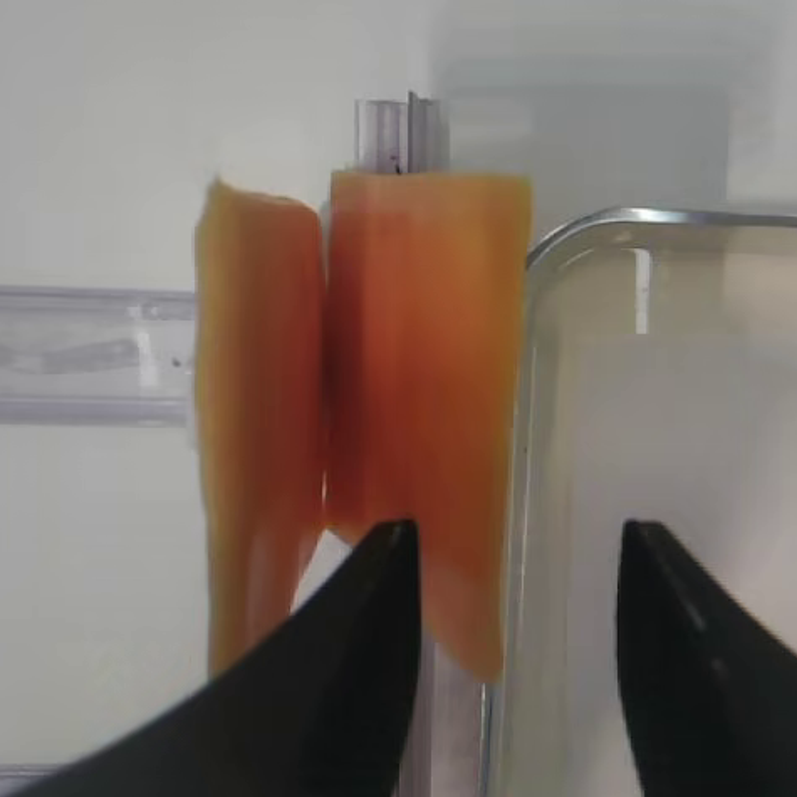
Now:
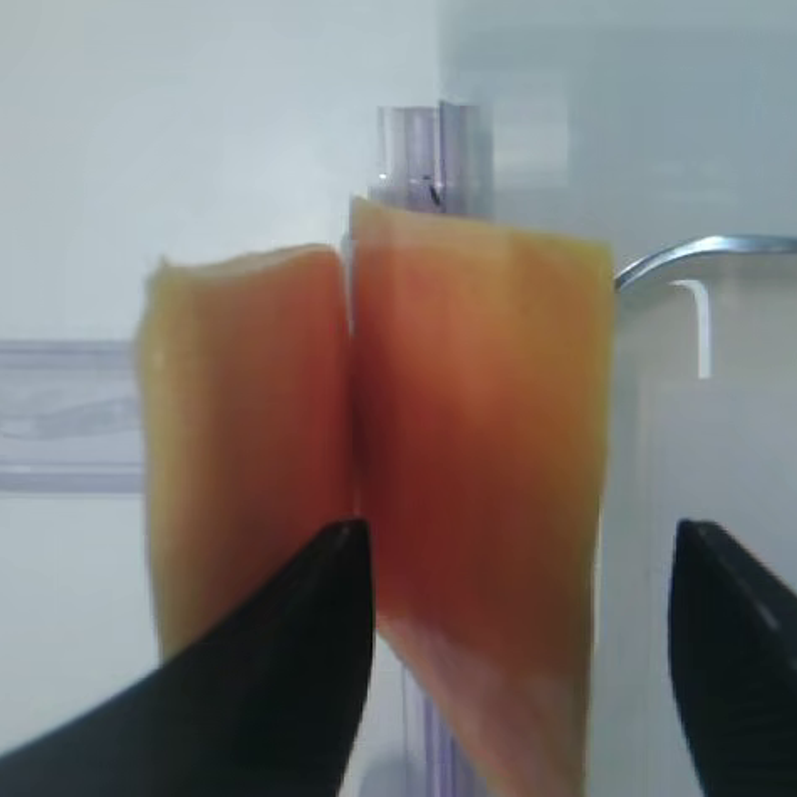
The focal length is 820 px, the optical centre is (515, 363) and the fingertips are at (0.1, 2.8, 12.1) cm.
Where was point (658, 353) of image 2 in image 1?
[583, 312]
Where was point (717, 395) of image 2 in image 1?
[637, 349]
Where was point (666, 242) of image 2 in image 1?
[590, 212]
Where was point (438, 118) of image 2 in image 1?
[406, 110]
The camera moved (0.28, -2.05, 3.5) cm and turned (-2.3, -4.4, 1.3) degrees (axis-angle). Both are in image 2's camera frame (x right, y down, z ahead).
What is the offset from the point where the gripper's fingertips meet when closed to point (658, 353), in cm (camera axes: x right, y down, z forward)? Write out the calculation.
Match in image 1: (583, 312)
Lens distortion: small
Without the rotation = (583, 312) rotated by (2.3, 4.4, -1.3) degrees = (646, 276)
Parallax in y = 276 - 353 = -77 px
Pixels from centre = 276 - 363 = -87 px
Depth = (focal length · move down - pixels from centre · move ahead) / parallax = (820 · (-2.05) - (-87) · 3.5) / (-77) = (-1681 - (-304.5)) / (-77) = -1376.5 / (-77) = 17.9 cm
Right of the camera = (x - centre x) · depth / focal length = (658 - 515) · 17.9 / 820 = 3.1 cm
Down from the camera = (y - centre y) · depth / focal length = (353 - 363) · 17.9 / 820 = -0.2 cm
From the fingertips = (right, down, depth) - fingertips = (3.1, -0.2, 17.9) - (0.1, 2.8, 12.1) = (3.0, -3.0, 5.8) cm
If I closed now, would that point be between the fingertips? no
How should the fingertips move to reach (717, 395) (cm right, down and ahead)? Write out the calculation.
Match in image 1: (637, 349)
Lens distortion: small
Without the rotation = (637, 349) rotated by (2.3, 4.4, -1.3) degrees = (702, 312)
Parallax in y = 312 - 395 = -83 px
Pixels from centre = 312 - 363 = -51 px
Depth = (focal length · move down - pixels from centre · move ahead) / parallax = (820 · (-2.05) - (-51) · 3.5) / (-83) = (-1681 - (-178.5)) / (-83) = -1502.5 / (-83) = 18.1 cm
Right of the camera = (x - centre x) · depth / focal length = (717 - 515) · 18.1 / 820 = 4.5 cm
Down from the camera = (y - centre y) · depth / focal length = (395 - 363) · 18.1 / 820 = 0.7 cm
From the fingertips = (right, down, depth) - fingertips = (4.5, 0.7, 18.1) - (0.1, 2.8, 12.1) = (4.4, -2.1, 6.0) cm
If I closed now, would that point be between the fingertips? no
